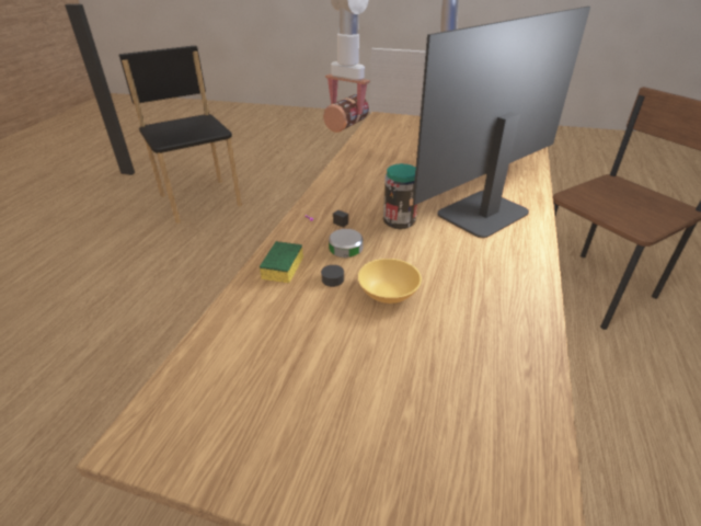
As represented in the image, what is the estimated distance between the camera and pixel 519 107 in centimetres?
112.7

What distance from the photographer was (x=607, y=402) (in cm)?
163.5

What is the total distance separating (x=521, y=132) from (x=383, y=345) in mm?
708

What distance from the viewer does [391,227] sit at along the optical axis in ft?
3.939

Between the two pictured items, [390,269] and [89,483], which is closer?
[390,269]

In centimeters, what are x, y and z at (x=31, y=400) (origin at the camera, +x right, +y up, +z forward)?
(-116.8, -50.3, 165.6)

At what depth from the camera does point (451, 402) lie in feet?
2.501

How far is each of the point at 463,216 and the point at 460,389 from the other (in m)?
0.581

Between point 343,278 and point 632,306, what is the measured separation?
1.664m

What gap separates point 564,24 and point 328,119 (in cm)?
60.9

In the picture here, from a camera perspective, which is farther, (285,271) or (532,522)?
(285,271)

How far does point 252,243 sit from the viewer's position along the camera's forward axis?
247.3cm

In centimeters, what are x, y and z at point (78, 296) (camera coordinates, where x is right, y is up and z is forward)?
(-127.9, -15.7, 212.6)

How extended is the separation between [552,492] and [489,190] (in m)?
0.751

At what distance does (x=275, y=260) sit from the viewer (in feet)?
3.374

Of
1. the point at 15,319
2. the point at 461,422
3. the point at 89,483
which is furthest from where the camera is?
the point at 15,319

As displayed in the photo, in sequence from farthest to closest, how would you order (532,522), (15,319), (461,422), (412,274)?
(15,319) > (412,274) > (461,422) > (532,522)

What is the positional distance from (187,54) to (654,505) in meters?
2.920

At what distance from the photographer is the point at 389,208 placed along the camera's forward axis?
117.3 cm

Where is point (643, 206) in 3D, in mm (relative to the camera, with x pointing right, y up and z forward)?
(1201, 231, 1855)

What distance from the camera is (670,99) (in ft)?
5.867

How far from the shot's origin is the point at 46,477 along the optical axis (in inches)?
56.03
